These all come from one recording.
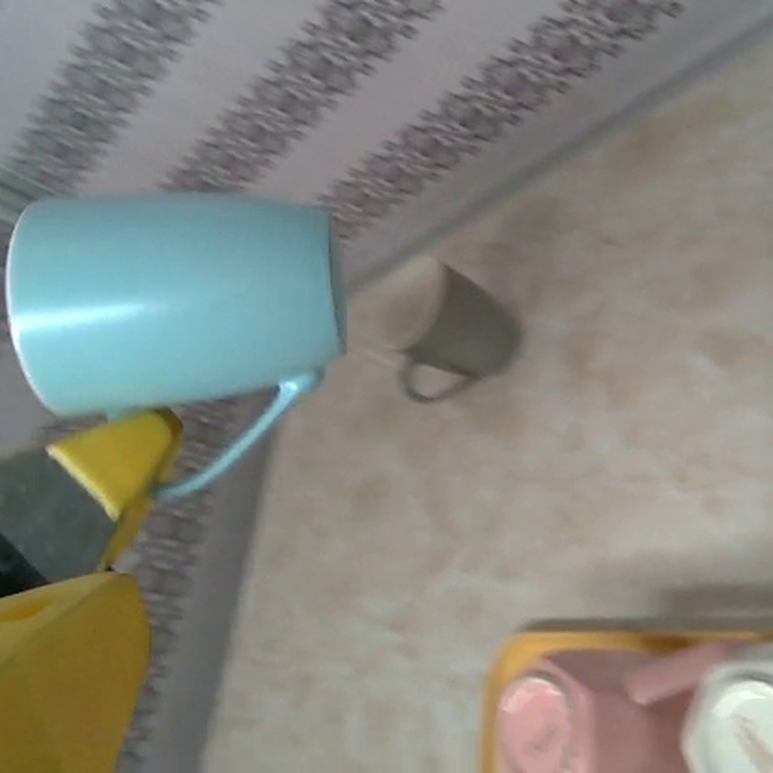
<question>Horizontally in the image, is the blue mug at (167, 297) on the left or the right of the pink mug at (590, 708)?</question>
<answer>Left</answer>
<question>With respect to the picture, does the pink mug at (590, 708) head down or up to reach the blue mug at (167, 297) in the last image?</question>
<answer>Up</answer>
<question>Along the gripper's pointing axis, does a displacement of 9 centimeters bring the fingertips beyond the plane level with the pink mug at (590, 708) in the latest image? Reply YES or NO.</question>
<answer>NO</answer>
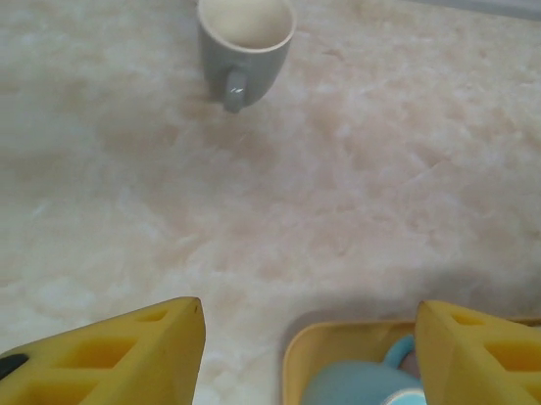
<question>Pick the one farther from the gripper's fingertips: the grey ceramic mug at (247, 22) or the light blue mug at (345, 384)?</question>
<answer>The grey ceramic mug</answer>
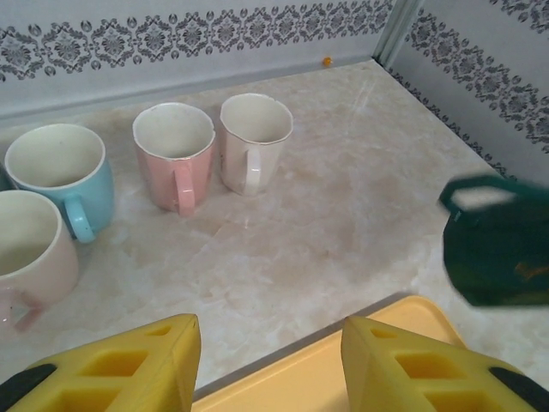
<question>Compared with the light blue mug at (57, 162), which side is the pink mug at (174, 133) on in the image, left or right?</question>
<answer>Right</answer>
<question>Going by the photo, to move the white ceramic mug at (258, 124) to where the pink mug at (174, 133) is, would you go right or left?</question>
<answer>Left</answer>
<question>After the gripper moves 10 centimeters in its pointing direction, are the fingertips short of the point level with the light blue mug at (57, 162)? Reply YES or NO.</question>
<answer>YES</answer>
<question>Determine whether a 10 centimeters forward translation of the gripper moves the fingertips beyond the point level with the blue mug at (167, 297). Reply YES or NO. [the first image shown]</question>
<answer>NO</answer>
